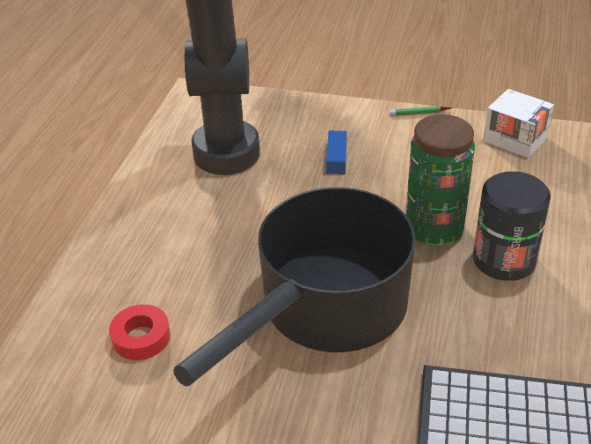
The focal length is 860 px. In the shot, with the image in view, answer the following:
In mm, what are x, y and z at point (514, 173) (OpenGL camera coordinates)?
(249, 54, -980)

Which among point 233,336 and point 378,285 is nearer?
point 233,336

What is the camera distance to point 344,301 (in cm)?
87.7

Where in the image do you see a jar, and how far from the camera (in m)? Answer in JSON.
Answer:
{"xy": [440, 178], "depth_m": 0.979}

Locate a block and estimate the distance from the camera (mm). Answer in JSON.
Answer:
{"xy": [336, 152], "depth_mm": 1166}

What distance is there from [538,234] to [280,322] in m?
0.30

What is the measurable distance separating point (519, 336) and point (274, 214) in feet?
0.98

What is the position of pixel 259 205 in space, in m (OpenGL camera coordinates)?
(-0.047, 0.021, -1.123)

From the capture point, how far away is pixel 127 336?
93.2 centimetres

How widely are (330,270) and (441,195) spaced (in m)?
0.16

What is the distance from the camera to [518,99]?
1189 millimetres

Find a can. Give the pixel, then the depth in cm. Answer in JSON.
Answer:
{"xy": [510, 225], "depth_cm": 94.6}

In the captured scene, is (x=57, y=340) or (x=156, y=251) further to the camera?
(x=156, y=251)

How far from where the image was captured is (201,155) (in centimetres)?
116.0

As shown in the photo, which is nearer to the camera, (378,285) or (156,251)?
(378,285)

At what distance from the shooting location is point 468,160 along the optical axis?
3.202ft

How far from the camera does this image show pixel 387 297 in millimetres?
898

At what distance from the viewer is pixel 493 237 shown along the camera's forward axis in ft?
3.18

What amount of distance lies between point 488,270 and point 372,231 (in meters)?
0.14

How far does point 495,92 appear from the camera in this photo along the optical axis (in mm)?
2827
